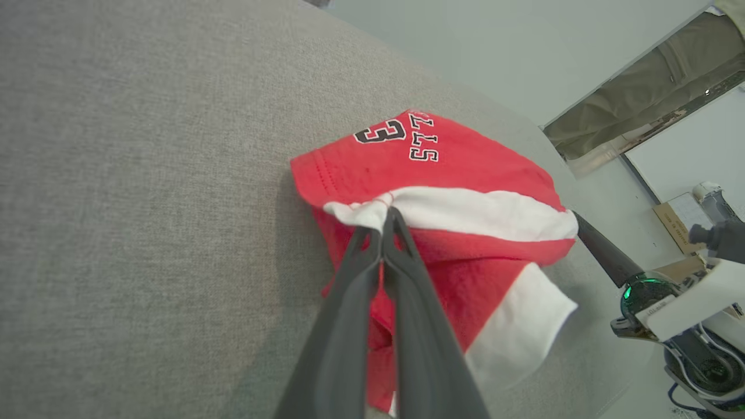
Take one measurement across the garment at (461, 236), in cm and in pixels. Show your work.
Actual size ≈ 13.3 cm
Edge pixels: (342, 138), (563, 321)
Apparent size = √((563 − 342)² + (321 − 138)²) = 287 px
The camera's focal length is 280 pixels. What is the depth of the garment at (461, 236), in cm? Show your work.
Depth = focal length × actual size ÷ apparent size = 280 × 13.3 ÷ 287 = 13.0 cm
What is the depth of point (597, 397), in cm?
26.7
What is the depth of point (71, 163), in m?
0.116
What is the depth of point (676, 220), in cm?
260.0
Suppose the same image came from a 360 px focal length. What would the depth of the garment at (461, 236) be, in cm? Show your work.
Depth = focal length × actual size ÷ apparent size = 360 × 13.3 ÷ 287 = 16.7 cm
